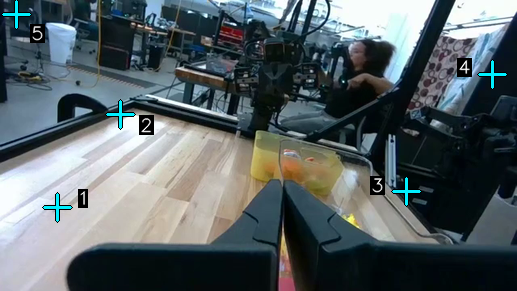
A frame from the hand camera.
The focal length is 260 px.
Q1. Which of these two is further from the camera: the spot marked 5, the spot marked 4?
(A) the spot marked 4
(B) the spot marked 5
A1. B

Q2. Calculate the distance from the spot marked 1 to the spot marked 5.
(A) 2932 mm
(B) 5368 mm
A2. B

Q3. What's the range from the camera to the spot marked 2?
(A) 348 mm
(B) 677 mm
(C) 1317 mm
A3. B

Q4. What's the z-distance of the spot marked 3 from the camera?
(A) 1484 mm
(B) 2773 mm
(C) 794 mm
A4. C

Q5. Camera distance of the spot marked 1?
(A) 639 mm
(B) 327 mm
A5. B

